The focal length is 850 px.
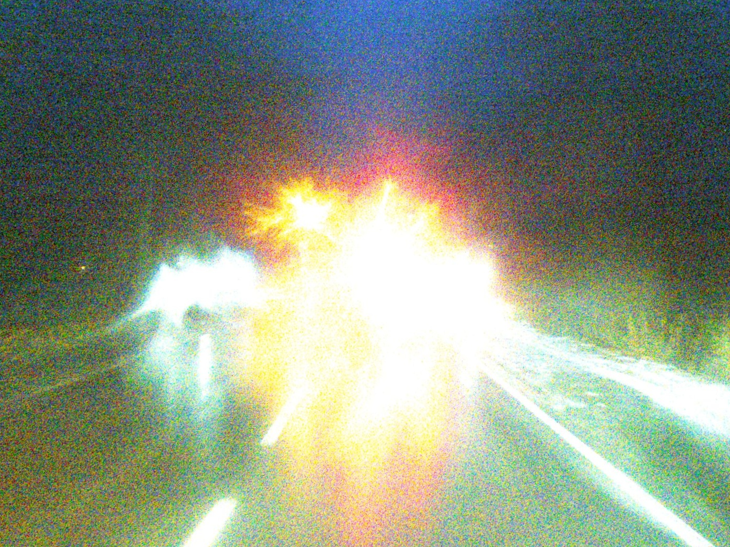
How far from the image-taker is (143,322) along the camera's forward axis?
75.7ft

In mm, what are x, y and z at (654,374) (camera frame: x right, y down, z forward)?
(4326, 1447, 12486)

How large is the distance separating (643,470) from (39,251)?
1505 cm

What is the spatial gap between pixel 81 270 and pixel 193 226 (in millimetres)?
8999

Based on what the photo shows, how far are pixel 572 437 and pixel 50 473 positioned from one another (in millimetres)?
4760

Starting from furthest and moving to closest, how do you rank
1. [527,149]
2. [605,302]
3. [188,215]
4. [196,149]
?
[527,149]
[196,149]
[188,215]
[605,302]

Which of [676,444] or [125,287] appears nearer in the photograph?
[676,444]

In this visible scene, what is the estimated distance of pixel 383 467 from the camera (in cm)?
717

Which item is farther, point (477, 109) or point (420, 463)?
point (477, 109)

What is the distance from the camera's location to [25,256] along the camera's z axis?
17958mm

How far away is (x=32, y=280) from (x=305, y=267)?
181ft

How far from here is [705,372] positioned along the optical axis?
12503 mm

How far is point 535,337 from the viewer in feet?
64.7

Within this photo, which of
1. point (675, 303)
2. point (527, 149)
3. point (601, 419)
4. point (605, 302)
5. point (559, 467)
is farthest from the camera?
point (527, 149)

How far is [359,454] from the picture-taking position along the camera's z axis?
753 centimetres

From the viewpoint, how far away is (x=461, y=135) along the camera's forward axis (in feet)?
139

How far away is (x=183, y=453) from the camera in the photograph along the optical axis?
7.59 metres

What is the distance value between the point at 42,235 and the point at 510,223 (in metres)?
17.7

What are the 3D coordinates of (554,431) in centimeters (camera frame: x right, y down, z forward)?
(192, 153, 851)

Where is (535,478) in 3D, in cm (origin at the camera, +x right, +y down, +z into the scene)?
(134, 154, 663)

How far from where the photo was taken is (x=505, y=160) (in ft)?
133

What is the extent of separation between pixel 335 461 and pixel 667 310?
1007 cm

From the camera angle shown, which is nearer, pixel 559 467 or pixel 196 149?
pixel 559 467
